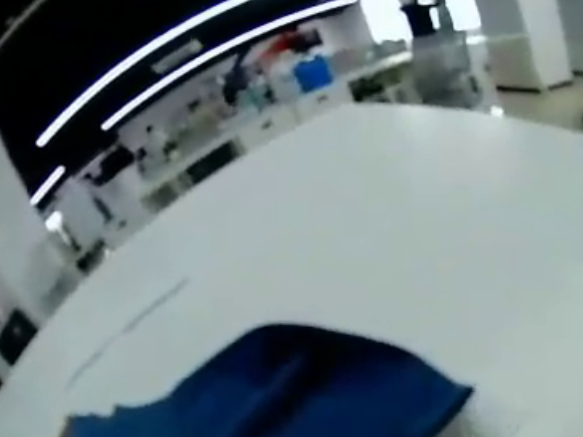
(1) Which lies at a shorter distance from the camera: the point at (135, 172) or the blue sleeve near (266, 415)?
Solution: blue sleeve near (266, 415)
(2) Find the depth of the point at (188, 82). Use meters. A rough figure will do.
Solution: 6.46
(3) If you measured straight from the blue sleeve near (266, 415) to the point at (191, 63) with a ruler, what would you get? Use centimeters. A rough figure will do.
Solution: 710
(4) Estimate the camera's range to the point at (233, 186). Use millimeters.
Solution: 701
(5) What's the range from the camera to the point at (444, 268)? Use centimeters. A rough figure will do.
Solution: 19
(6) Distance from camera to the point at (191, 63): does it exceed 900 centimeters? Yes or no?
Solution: no
